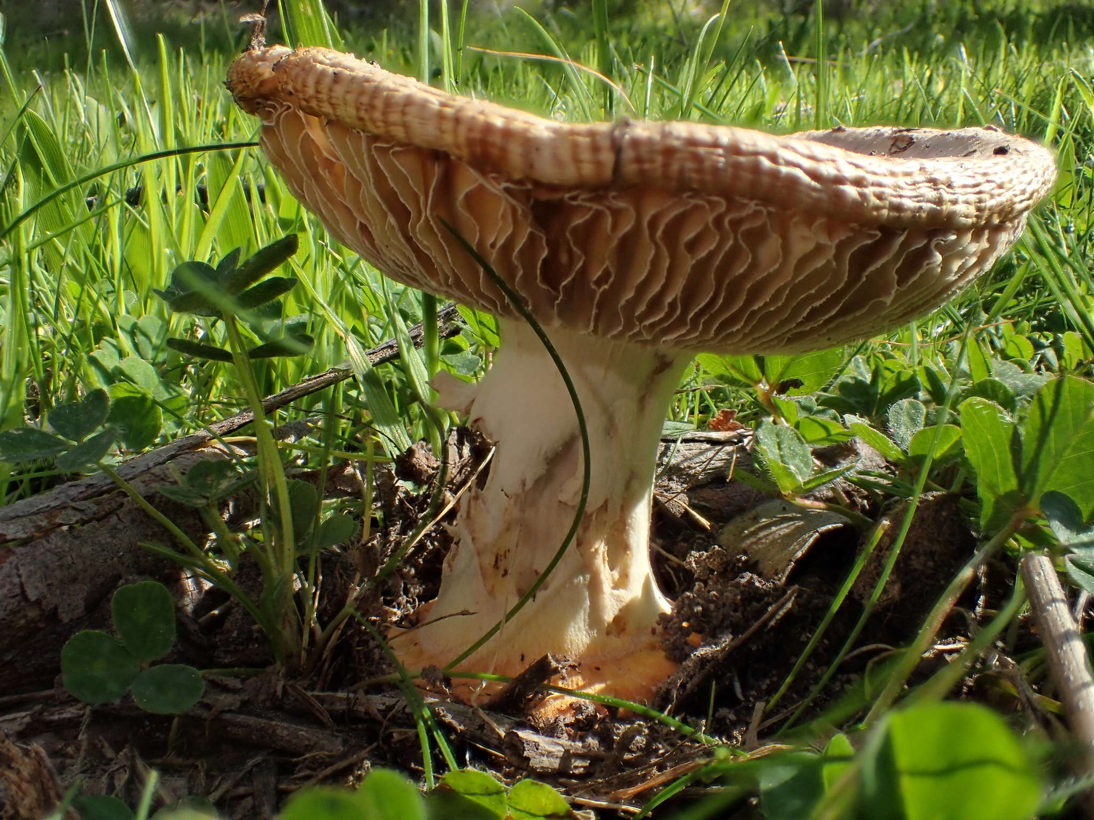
Operator: How far away does the mushroom base sit from the point where this was shot?
(A) 174 mm
(B) 86 mm
Robot: (A)
Operator: At what distance from the camera does the mushroom appear?
(A) 103 mm
(B) 148 mm
(C) 50 mm
(D) 71 mm
Robot: (B)
Operator: What's the distance from my viewpoint to the green leaf located at 991,459?
(A) 431 mm
(B) 158 mm
(C) 261 mm
Robot: (B)
Operator: What's the camera's distance to the blade of grass curving over stem located at 583,447?
(A) 264 mm
(B) 91 mm
(C) 449 mm
(D) 155 mm
Robot: (D)
Operator: I need to know which of point 20,590 and point 777,155 is farther from the camera.
(A) point 20,590
(B) point 777,155
Robot: (A)
Operator: what is distance of point 572,633 to the camera
(A) 175 mm
(B) 1073 mm
(C) 586 mm
(D) 320 mm
Robot: (A)
Operator: From the camera, how far is point 591,539?
(A) 175 mm
(B) 753 mm
(C) 1563 mm
(D) 363 mm
Robot: (A)
